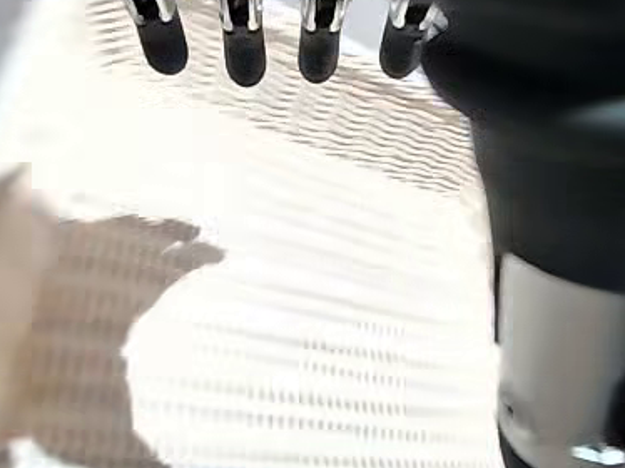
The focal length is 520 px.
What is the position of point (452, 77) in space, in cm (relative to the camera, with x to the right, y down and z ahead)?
(1.6, -1.8, 6.2)

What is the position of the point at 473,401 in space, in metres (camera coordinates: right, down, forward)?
(0.089, 0.094, 0.309)

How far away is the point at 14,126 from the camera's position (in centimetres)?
18.1

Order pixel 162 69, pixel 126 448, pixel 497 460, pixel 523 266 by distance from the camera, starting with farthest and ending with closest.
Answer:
1. pixel 497 460
2. pixel 126 448
3. pixel 162 69
4. pixel 523 266

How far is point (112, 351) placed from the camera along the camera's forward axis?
0.23 meters

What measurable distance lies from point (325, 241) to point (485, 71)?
248 millimetres

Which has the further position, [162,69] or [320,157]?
[320,157]

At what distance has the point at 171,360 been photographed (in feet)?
0.78

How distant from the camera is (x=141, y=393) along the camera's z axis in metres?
0.22

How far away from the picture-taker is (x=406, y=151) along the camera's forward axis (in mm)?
336

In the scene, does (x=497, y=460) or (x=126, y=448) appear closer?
(x=126, y=448)

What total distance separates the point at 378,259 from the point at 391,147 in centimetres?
7.2

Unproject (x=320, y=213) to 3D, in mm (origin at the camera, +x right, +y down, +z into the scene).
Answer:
(4, -13, 312)

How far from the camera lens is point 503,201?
0.218ft

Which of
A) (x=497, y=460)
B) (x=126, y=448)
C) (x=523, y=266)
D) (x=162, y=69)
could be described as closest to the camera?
(x=523, y=266)

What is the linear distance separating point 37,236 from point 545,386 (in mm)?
200

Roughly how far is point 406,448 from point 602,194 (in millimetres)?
248

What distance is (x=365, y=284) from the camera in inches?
12.10

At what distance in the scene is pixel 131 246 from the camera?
247 mm

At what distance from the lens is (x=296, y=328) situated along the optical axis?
27.5 cm

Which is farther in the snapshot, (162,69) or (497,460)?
(497,460)

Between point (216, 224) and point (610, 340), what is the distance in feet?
0.74

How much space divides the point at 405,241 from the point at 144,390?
0.598ft
